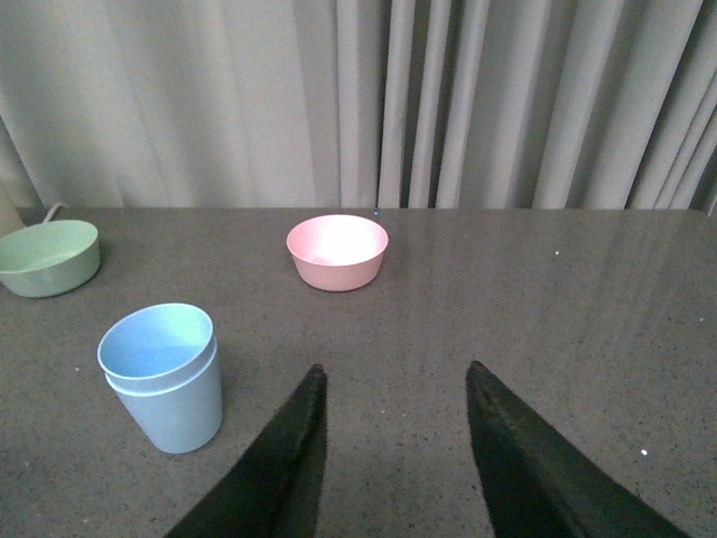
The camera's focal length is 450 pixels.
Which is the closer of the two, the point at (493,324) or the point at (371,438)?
The point at (371,438), it seems.
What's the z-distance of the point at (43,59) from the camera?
Somewhere near 61.5 cm.
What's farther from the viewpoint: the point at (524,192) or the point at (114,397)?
Farther: the point at (524,192)
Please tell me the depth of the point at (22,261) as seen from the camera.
It's about 56.2 cm away.
